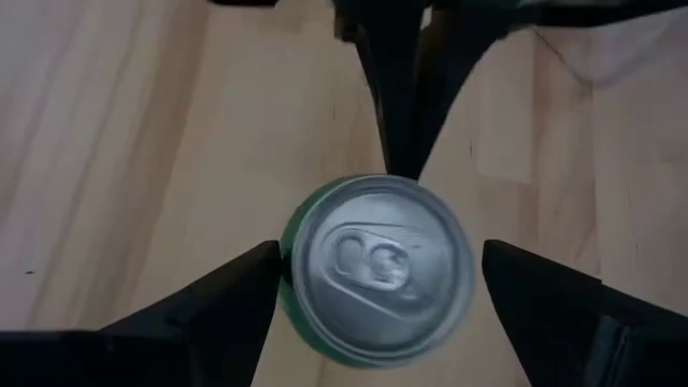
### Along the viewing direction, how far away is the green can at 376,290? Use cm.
Around 10.4 cm.

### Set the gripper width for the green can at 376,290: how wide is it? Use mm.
Around 57 mm.

